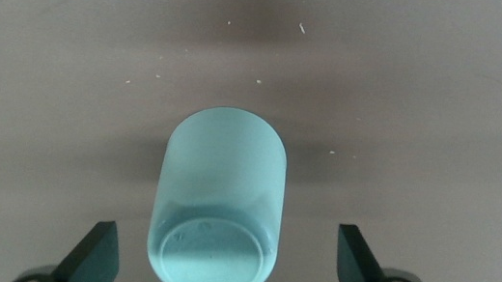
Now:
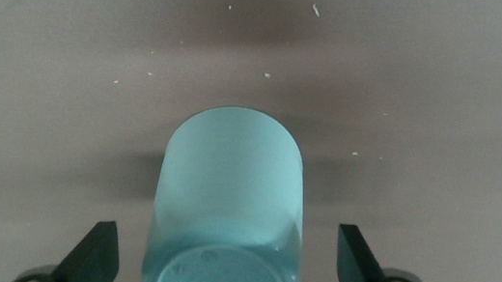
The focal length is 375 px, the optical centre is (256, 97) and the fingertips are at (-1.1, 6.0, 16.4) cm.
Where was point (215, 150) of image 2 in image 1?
[212, 144]
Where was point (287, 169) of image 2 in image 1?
[273, 162]
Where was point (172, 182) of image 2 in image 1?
[173, 169]
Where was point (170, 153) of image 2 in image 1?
[172, 145]
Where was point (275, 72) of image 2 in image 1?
[267, 79]
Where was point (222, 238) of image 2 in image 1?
[216, 214]
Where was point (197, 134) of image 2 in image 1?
[196, 131]
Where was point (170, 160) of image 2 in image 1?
[172, 152]
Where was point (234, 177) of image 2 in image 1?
[227, 167]
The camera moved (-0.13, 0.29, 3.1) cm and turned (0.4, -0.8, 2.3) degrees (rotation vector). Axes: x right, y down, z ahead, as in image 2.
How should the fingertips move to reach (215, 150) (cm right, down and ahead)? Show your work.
Same point in image 1: (212, 144)
Lens distortion: small
Corrected for the turn = (212, 144) rotated by (-0.4, 0.8, -2.3) degrees = (219, 148)
Disparity in x = 219 - 215 = 4 px, too small to triangulate
Depth by eye ~ 16.4 cm
Right of the camera = (x - centre x) * depth / focal length = (215 - 256) * 16.4 / 375 = -1.8 cm
Down from the camera = (y - centre y) * depth / focal length = (150 - 97) * 16.4 / 375 = 2.3 cm
Offset = (right, down, depth) - fingertips = (-1.8, 2.3, 16.4) - (-1.1, 6.0, 16.4) = (-0.7, -3.7, 0.0) cm
Between the fingers? no
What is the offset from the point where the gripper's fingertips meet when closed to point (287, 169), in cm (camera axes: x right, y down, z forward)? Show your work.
Same point in image 1: (273, 162)
Lens distortion: small
Corrected for the turn = (273, 162) rotated by (-0.4, 0.8, -2.3) degrees = (281, 164)
Disparity in x = 281 - 287 = -6 px, too small to triangulate
Depth by eye ~ 17.2 cm
Right of the camera = (x - centre x) * depth / focal length = (287 - 256) * 17.2 / 375 = 1.4 cm
Down from the camera = (y - centre y) * depth / focal length = (169 - 97) * 17.2 / 375 = 3.3 cm
Offset = (right, down, depth) - fingertips = (1.4, 3.3, 17.2) - (-1.1, 6.0, 16.4) = (2.5, -2.7, 0.8) cm
Between the fingers? no
